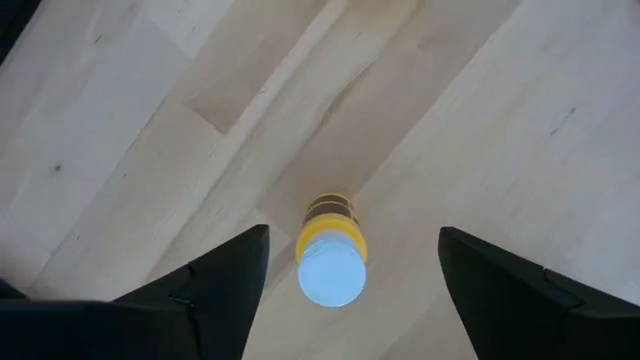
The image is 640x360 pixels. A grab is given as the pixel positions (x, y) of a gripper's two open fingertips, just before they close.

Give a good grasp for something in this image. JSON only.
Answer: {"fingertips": [[274, 245], [388, 244]]}

